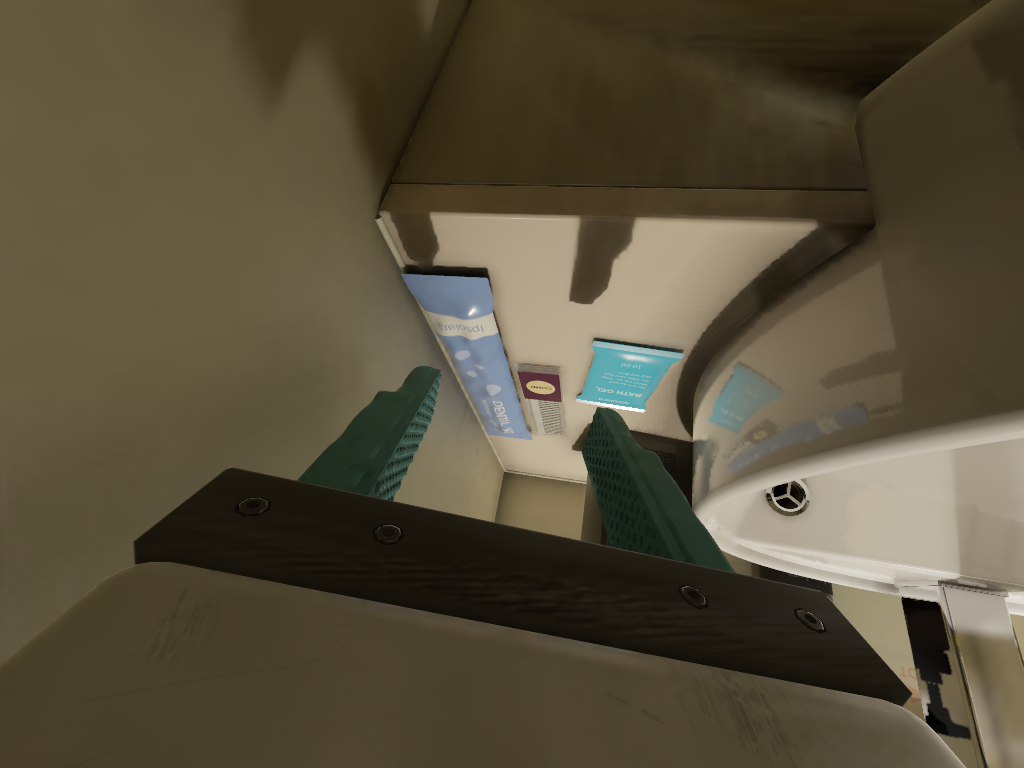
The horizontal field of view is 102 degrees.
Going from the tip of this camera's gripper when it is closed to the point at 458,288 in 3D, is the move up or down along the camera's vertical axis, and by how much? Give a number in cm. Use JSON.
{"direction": "up", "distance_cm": 6.2}

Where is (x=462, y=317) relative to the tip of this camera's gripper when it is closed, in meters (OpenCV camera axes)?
(-0.028, -0.049, 0.044)

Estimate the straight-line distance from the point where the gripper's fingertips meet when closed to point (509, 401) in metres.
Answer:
0.14

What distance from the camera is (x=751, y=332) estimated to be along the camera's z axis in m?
0.20

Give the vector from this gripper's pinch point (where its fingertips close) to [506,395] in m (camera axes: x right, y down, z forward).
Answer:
(-0.005, -0.004, 0.133)

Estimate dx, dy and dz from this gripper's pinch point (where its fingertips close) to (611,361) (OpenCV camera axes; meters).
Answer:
(0.060, -0.026, 0.071)

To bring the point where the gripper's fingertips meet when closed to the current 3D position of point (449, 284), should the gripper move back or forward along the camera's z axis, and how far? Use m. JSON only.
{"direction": "forward", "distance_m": 0.030}

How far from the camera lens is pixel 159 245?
9.9 centimetres

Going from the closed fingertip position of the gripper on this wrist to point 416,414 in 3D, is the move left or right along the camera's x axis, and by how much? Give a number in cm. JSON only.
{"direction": "left", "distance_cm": 3.2}

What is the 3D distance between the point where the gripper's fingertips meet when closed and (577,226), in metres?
0.08

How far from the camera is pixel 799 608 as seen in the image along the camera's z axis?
0.07m

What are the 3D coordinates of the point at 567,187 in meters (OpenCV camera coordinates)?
(0.024, -0.084, 0.180)

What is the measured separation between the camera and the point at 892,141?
0.16 m

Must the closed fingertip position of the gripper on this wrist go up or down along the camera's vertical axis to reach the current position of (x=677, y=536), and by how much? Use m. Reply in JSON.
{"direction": "down", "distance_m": 0.025}

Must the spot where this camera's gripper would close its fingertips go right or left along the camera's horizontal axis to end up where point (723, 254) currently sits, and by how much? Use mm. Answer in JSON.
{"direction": "right", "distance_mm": 87}

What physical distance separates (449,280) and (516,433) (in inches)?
8.17

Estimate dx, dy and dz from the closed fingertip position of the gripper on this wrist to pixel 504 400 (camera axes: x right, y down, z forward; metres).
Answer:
(-0.007, 0.000, 0.140)

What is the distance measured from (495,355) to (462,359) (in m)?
0.02

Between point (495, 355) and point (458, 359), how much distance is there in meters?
0.02

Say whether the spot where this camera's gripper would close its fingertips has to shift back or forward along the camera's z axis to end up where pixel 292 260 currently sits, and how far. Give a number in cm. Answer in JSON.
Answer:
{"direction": "back", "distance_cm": 4.4}
